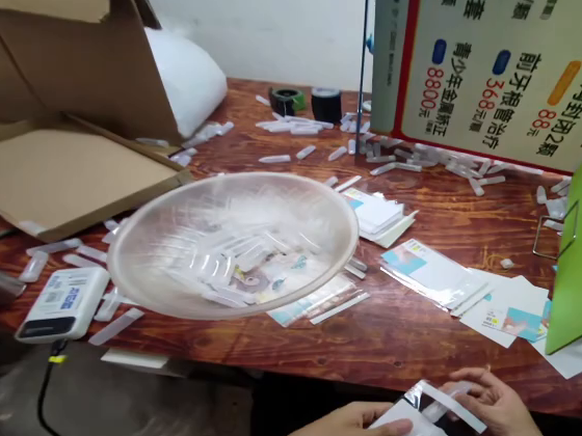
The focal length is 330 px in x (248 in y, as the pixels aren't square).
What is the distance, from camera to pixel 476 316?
0.435 metres

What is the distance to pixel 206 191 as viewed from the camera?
63.8cm

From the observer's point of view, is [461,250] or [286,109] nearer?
[461,250]

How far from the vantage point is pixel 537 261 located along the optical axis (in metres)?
0.517

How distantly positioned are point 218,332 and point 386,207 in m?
0.433

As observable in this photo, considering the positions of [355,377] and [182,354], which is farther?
[182,354]

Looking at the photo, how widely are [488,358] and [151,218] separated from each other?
1.900 ft

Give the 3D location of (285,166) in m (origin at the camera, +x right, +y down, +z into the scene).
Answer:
(-0.004, -0.158, 0.866)

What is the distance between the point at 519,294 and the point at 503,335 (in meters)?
0.106

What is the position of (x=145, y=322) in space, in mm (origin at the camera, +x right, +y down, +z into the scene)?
(-208, 206, 528)

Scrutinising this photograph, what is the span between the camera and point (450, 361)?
1.253ft

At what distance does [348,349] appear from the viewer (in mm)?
427

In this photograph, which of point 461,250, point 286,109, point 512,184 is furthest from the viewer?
point 286,109

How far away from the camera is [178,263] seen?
1.959 ft

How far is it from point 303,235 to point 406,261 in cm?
19.5

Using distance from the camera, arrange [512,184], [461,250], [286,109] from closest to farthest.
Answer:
[461,250]
[512,184]
[286,109]

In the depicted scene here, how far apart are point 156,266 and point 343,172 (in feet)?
1.583

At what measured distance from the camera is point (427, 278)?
51.1 centimetres

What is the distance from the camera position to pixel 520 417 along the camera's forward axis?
0.261 meters

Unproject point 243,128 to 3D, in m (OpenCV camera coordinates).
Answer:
(-0.112, -0.319, 1.058)

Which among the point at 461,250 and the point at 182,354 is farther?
the point at 461,250

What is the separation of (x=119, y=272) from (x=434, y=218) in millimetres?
541

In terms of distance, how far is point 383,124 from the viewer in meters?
0.892
